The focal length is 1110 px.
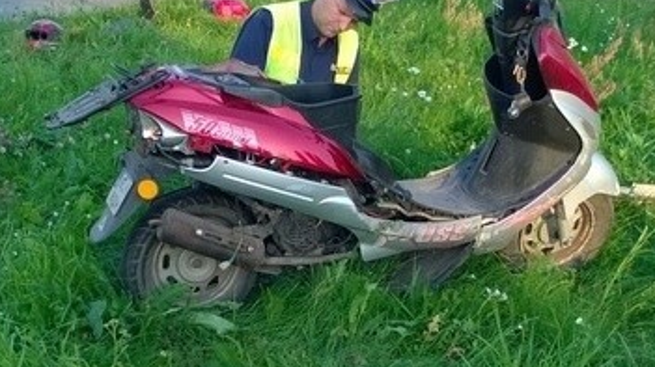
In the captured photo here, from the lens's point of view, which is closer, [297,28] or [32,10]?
[297,28]

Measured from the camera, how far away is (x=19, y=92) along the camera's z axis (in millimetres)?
6359

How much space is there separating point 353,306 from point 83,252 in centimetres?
108

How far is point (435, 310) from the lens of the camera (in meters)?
4.01

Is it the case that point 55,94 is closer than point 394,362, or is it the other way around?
point 394,362

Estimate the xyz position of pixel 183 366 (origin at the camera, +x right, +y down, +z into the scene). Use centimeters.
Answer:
(-47, 59, 360)

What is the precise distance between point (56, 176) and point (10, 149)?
450 millimetres

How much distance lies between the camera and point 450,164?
5.36 metres

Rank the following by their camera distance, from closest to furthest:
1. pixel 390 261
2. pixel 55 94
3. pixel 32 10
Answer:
pixel 390 261
pixel 55 94
pixel 32 10

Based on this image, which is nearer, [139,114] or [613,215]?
[139,114]

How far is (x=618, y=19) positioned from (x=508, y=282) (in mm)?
4492

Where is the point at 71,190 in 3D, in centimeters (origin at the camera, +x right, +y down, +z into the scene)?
(-112, 3, 491)

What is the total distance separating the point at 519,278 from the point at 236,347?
1.17 metres

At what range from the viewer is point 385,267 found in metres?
4.28

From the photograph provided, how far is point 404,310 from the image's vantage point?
4.00 meters

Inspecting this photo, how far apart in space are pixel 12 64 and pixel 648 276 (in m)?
4.43

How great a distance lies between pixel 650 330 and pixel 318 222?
49.6 inches

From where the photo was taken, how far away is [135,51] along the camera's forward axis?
24.9ft

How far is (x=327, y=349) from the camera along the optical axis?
12.2ft

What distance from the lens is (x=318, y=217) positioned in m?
3.94

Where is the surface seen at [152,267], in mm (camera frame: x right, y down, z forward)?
(-623, 299, 3959)

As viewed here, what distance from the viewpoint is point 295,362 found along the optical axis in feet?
11.6

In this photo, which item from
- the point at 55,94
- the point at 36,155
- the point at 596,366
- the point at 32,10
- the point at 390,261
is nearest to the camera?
the point at 596,366
